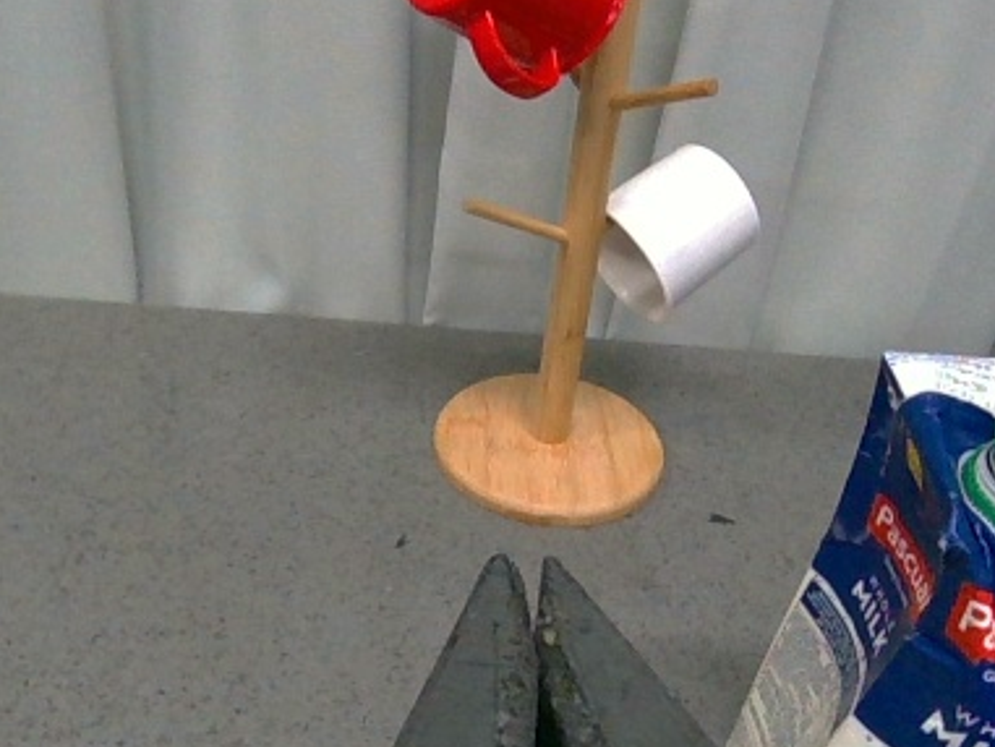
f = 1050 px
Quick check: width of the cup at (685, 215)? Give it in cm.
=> 6.2
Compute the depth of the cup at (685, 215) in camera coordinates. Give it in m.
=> 0.506
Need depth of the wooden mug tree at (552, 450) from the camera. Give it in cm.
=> 57.8
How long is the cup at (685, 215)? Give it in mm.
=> 90
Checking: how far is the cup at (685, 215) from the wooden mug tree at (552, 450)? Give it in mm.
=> 148
